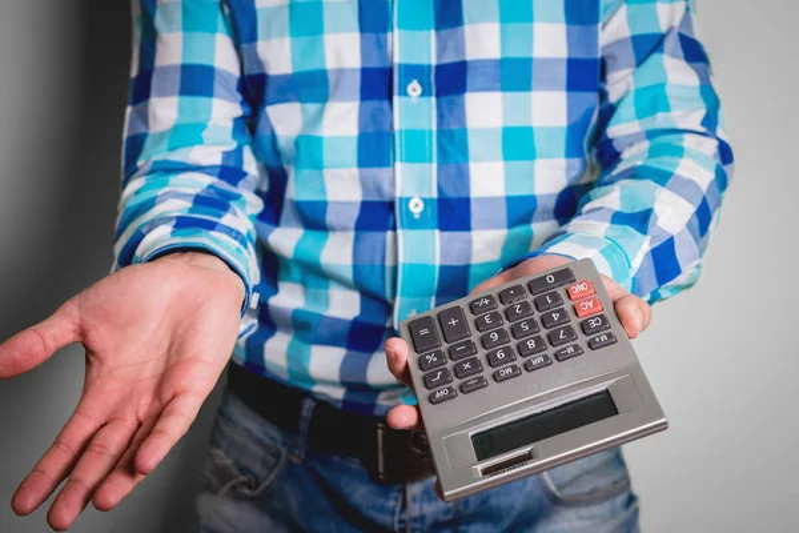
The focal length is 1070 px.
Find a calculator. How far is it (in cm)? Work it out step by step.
Position in the image: (525, 379)
Edges: (421, 408), (631, 349)
Size in pixels = sqrt((631 - 421)^2 + (408 - 349)^2) = 218 px
Actual size ≈ 14.8 cm
Depth = focal length * actual size / size in pixels = 1070 * 14.8 / 218 = 72.6 cm
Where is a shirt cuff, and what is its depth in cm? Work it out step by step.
Position in the image: (216, 249)
Edges: (153, 232), (257, 293)
Size in pixels = sqrt((257 - 153)^2 + (293 - 232)^2) = 121 px
Actual size ≈ 9.0 cm
Depth = focal length * actual size / size in pixels = 1070 * 9.0 / 121 = 79.6 cm
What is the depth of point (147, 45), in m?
0.898
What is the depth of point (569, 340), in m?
0.733
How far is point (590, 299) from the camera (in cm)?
73.7
